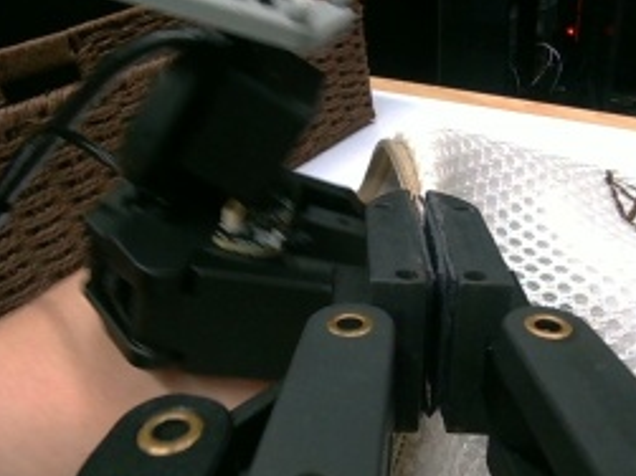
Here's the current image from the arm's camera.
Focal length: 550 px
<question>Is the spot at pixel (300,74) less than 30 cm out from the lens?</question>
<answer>Yes</answer>
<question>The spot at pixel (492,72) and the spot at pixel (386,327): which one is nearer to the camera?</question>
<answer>spot at pixel (386,327)</answer>
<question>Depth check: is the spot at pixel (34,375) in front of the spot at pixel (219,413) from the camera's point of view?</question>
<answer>No</answer>
